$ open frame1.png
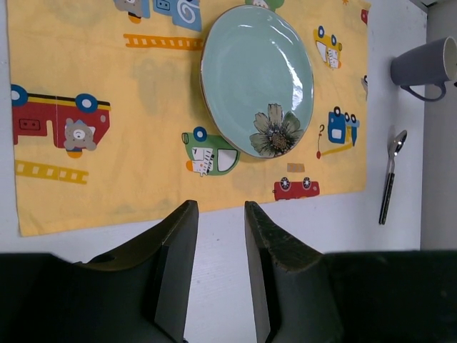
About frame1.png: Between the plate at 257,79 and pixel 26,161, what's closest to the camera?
pixel 26,161

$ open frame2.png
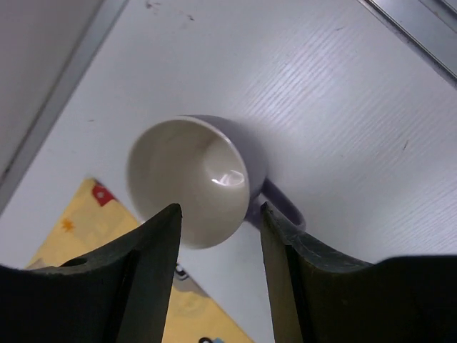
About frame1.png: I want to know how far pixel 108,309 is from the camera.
approx. 5.2 cm

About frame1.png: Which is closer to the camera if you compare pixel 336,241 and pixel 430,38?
pixel 336,241

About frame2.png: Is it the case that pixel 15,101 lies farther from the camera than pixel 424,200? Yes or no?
yes

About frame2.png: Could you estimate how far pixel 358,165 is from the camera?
approx. 23.4 cm

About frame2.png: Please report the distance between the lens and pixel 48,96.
approx. 32.0 cm

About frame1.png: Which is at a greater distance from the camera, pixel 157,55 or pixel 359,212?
pixel 359,212

